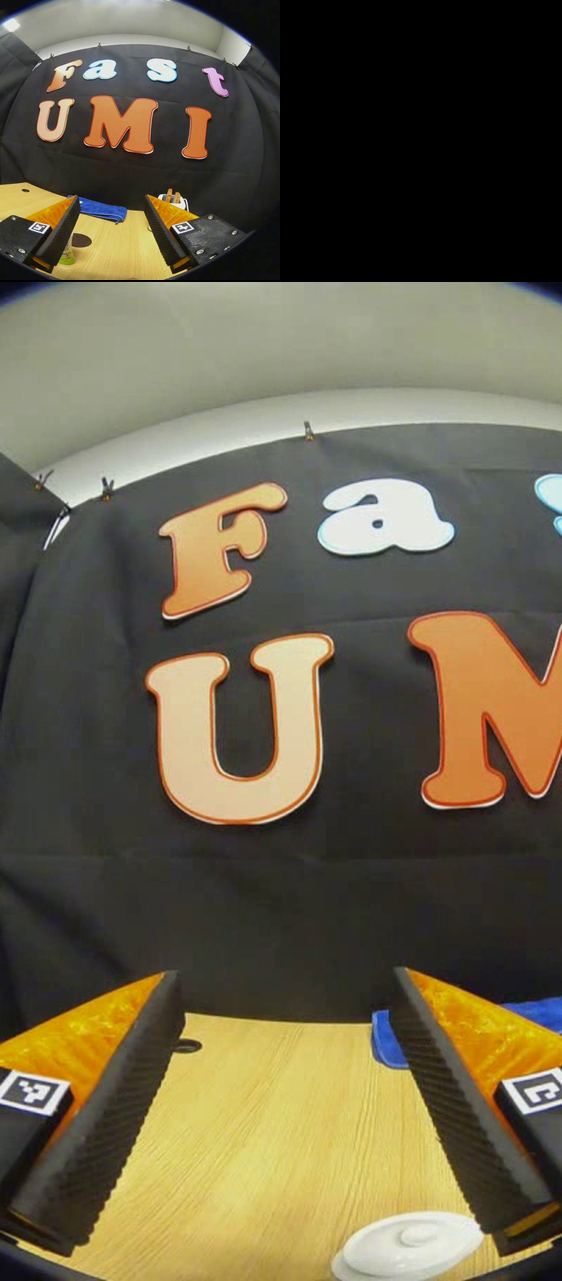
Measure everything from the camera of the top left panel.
| the cloth near (100, 209) to the spot at pixel (172, 124) straight line | 57.6 cm. |
| Distance (the spot at pixel (206, 131), the spot at pixel (151, 150)) | 32.0 cm. |
| the cloth near (100, 209) distance to camera | 47.1 cm. |
| the spot at pixel (197, 135) z-depth | 60.2 cm. |
| camera depth of the spot at pixel (180, 132) | 60.9 cm. |
| measured distance the spot at pixel (102, 62) to the spot at pixel (113, 190) | 97.0 cm. |
